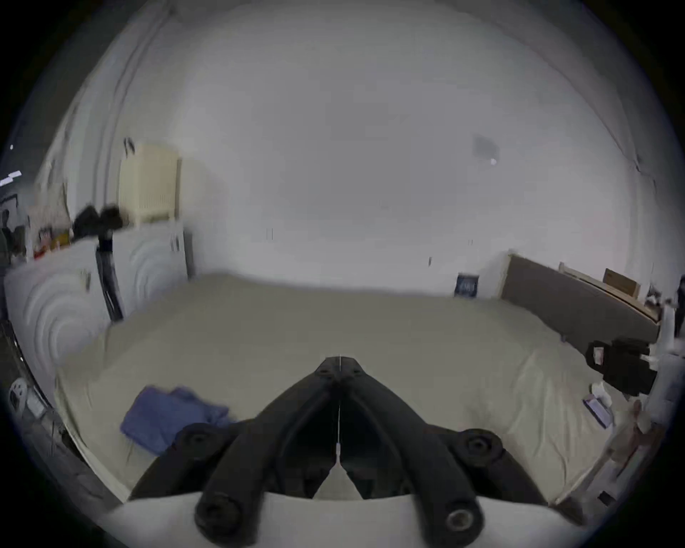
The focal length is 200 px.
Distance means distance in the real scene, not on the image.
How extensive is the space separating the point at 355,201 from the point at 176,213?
1.24 m

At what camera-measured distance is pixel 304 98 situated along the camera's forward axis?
2.884 ft

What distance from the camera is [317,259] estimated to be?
115.4 cm

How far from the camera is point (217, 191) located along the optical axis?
1.05 meters

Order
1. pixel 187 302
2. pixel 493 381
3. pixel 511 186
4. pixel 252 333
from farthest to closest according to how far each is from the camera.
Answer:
pixel 511 186 > pixel 187 302 > pixel 252 333 > pixel 493 381

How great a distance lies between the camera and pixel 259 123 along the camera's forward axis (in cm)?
92.7

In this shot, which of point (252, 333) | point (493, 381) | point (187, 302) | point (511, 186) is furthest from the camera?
point (511, 186)

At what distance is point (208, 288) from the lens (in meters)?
0.89

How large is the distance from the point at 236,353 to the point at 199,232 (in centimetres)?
105.6

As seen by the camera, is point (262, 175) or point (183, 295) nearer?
point (183, 295)

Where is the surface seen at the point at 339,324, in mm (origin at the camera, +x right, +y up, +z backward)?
(-13, -182, -723)

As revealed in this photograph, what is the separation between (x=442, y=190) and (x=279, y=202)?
940 mm

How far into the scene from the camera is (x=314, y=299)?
914 mm

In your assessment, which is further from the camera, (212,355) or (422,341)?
(422,341)

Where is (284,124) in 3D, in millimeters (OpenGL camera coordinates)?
(-340, 874, -933)

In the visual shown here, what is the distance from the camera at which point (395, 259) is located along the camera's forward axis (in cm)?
114.0

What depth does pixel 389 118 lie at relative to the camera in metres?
0.91

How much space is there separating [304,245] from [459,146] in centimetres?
112.4

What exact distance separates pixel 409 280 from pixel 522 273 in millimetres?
735

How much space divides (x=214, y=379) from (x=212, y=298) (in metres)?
0.52

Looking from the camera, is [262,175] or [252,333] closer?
[252,333]

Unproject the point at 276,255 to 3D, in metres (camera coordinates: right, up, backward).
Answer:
(-0.396, 0.116, -1.157)

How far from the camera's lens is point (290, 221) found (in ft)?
3.61
